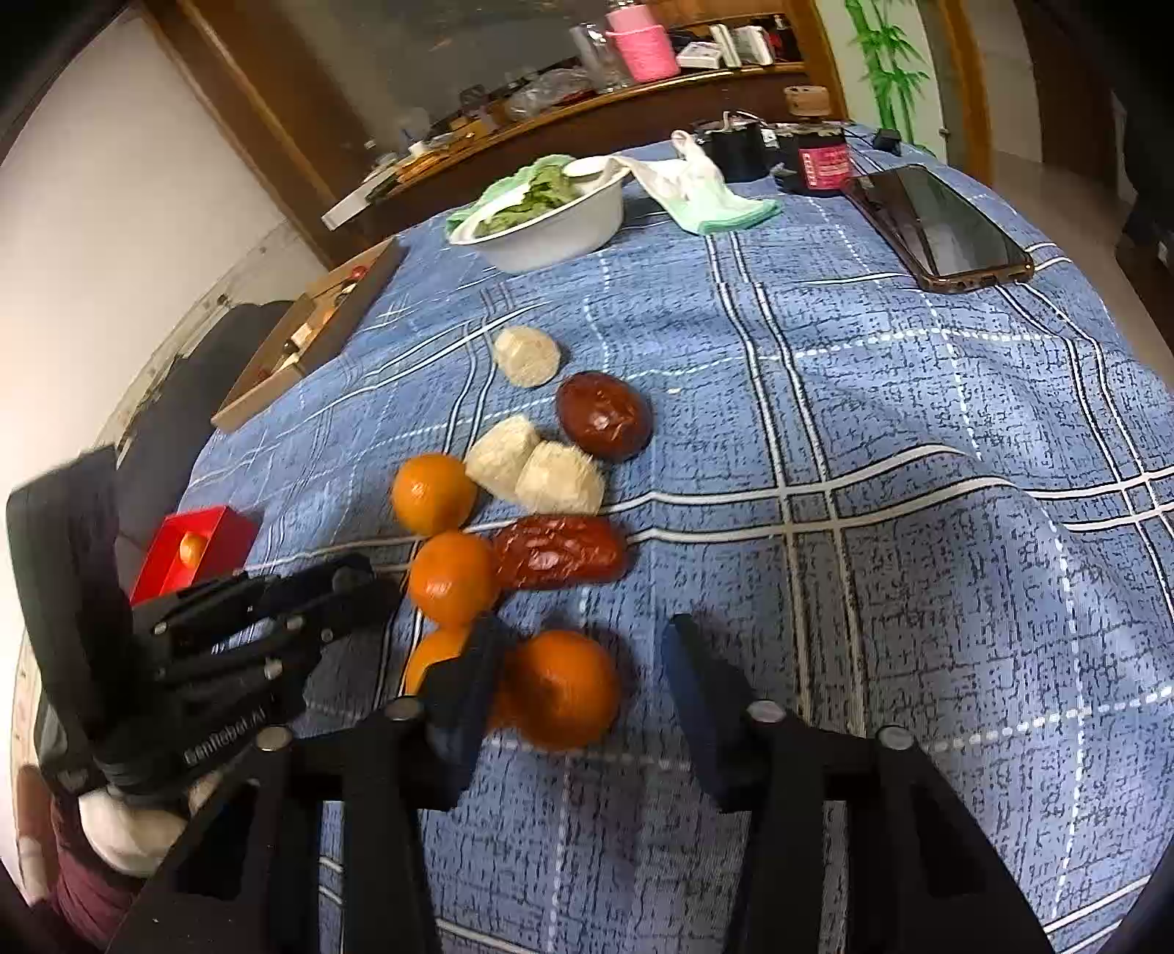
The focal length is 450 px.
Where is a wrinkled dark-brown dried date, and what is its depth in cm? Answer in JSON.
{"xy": [544, 551], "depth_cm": 14.0}
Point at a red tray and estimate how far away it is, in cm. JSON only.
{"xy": [230, 534], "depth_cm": 26.2}
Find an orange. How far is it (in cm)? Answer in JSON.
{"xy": [434, 494], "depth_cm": 17.0}
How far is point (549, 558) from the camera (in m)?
0.138
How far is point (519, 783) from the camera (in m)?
0.120
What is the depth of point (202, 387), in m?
0.946
